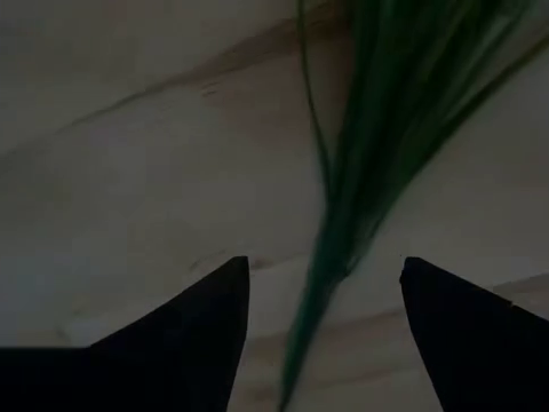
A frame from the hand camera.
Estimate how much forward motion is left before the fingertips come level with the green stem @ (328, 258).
Still 2.1 inches.
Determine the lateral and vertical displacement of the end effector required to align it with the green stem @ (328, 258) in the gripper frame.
Go 0.2 inches right and 1.0 inches down.
